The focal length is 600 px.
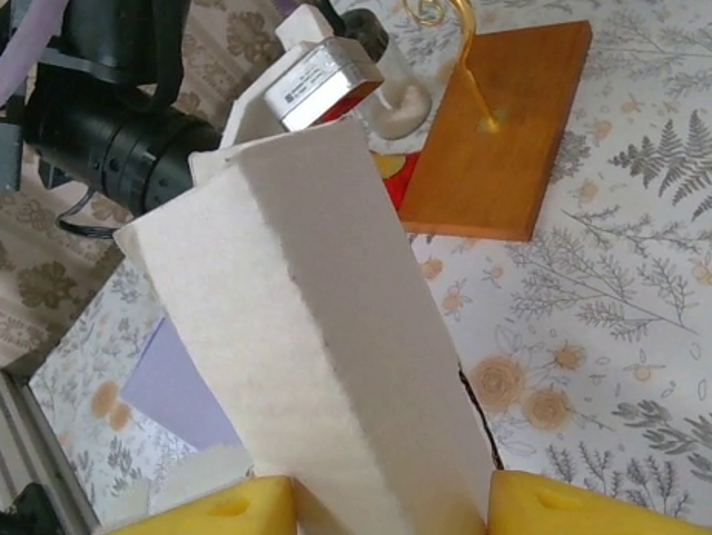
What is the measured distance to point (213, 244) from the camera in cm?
8.0

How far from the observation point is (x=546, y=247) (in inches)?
17.67

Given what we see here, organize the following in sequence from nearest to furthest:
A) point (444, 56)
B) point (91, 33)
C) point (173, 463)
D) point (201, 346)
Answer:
point (201, 346)
point (91, 33)
point (173, 463)
point (444, 56)

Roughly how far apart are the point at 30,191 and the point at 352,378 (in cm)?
76.9

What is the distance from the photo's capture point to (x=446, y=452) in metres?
0.10

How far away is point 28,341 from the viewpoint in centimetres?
80.4

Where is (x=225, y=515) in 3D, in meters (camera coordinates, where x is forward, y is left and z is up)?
(0.079, 0.017, -0.032)

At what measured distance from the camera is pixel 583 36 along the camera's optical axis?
50.6 cm

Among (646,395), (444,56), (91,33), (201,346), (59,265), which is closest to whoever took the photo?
(201,346)

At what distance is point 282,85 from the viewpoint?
0.831 ft

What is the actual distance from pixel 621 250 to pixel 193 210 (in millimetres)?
396

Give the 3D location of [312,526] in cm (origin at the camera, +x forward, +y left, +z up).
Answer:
(9.2, 0.7, -4.0)

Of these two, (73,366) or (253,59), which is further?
(253,59)

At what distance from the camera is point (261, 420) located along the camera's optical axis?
0.09 m

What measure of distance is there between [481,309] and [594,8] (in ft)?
1.00

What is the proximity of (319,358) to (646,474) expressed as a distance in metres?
0.34

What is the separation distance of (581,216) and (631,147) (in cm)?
6.7

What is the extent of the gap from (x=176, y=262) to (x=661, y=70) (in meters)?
0.49

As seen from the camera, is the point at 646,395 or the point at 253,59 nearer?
the point at 646,395

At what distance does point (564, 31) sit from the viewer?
1.697ft

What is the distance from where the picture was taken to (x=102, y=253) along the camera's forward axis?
821 millimetres

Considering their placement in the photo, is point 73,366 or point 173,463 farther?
point 73,366

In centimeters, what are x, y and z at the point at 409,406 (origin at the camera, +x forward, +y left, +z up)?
(9.2, -0.8, -2.1)
